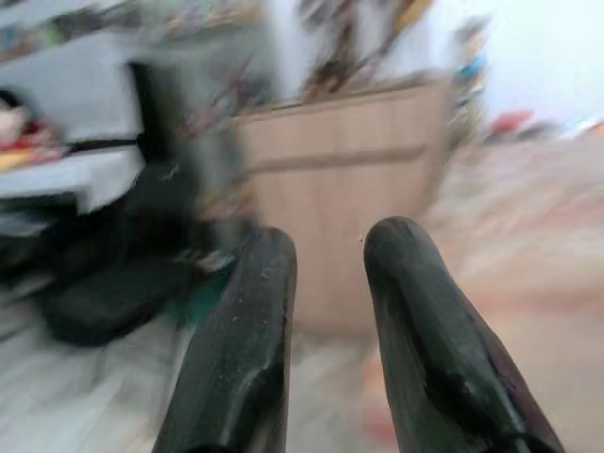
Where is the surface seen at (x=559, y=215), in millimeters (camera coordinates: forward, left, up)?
(419, -281, 13)

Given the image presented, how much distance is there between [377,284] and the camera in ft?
0.286

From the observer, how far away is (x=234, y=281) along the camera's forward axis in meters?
0.074

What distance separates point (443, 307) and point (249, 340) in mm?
33

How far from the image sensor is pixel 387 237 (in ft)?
0.303

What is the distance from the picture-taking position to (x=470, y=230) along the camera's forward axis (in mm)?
415

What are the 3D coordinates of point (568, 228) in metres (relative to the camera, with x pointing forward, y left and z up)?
(0.383, -0.267, -0.002)

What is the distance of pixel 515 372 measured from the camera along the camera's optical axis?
0.201 ft

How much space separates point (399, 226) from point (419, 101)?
866mm

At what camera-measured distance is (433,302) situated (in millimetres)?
66

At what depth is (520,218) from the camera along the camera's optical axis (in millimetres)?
426

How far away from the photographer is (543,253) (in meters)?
0.343

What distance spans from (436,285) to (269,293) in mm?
30

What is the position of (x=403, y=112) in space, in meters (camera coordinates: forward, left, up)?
(0.897, -0.233, 0.268)

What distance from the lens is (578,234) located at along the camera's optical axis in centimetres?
36.9
